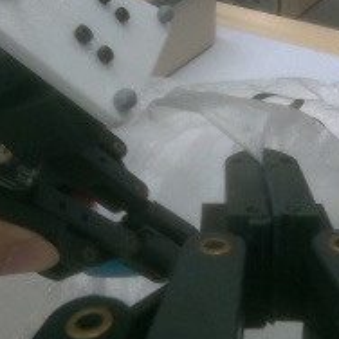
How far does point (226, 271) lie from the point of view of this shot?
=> 7.7 centimetres
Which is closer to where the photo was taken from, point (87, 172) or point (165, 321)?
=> point (165, 321)
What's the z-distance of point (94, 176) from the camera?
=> 16.7 centimetres
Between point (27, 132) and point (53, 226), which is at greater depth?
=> point (53, 226)
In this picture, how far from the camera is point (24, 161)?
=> 11.0 centimetres
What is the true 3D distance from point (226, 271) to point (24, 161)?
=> 6.3 centimetres
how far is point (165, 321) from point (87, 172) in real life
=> 10.7 centimetres
